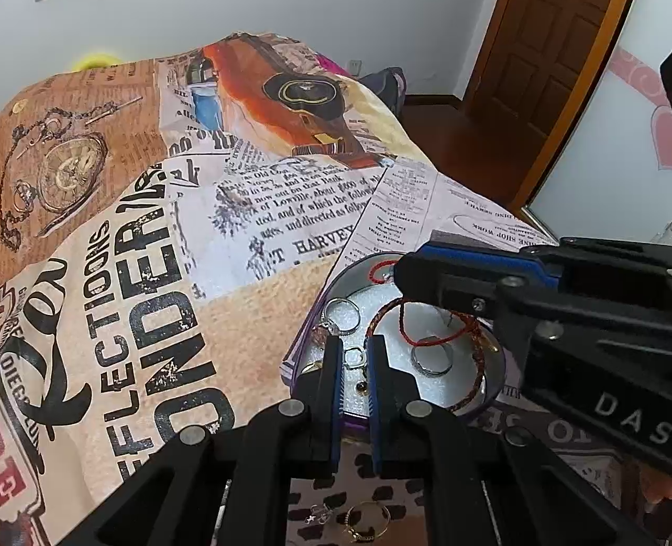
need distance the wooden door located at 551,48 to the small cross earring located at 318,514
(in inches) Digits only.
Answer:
78.9
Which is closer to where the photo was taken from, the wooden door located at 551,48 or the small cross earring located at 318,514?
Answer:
small cross earring
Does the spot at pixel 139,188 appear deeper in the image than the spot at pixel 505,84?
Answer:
no
